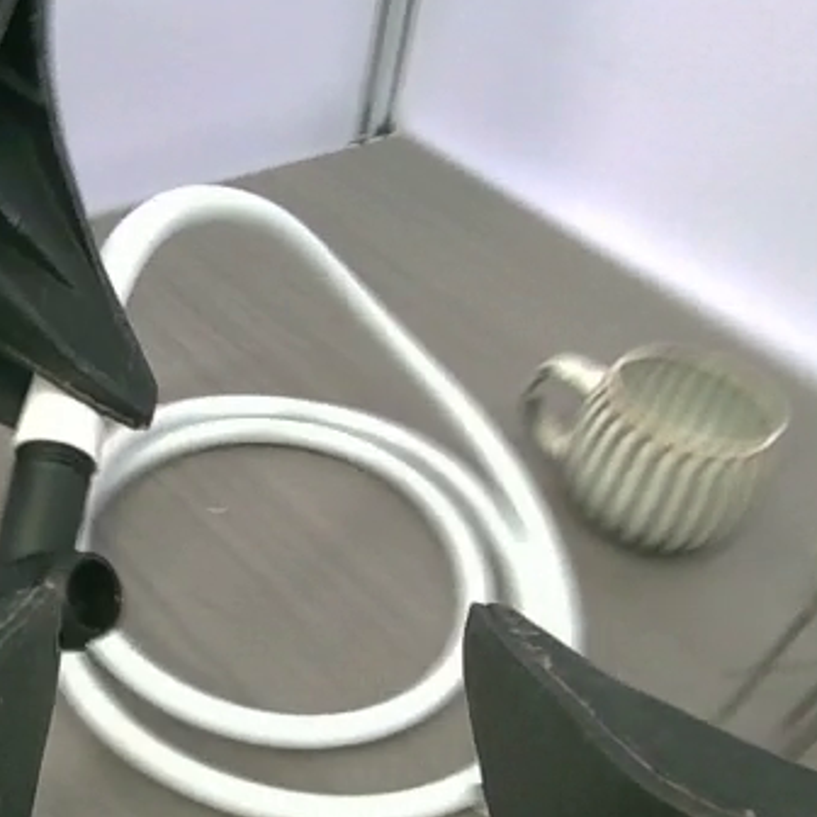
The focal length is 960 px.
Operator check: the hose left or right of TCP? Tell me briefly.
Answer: Relative to the end effector, the hose falls on the right.
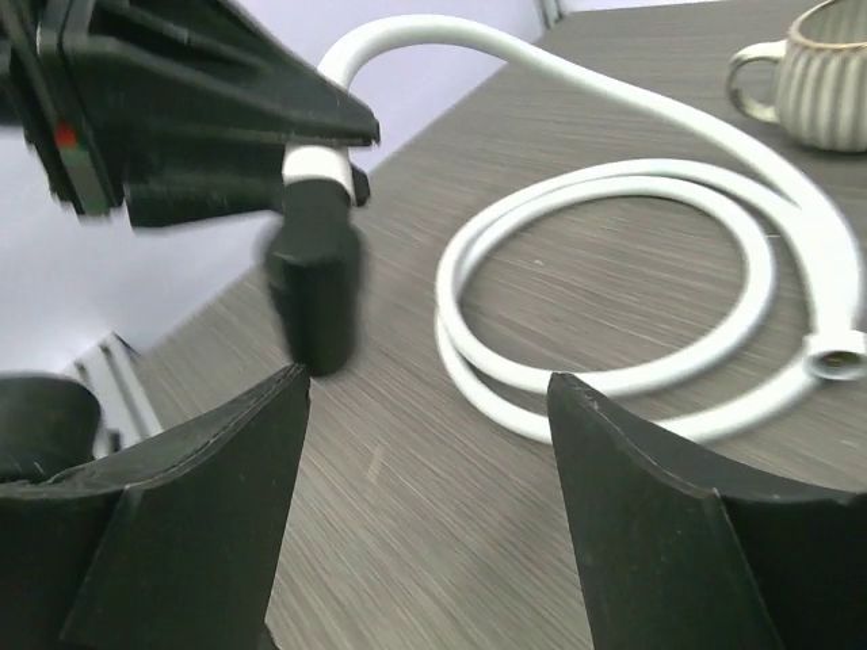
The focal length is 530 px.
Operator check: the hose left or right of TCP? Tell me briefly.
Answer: Relative to the end effector, the hose falls on the right.
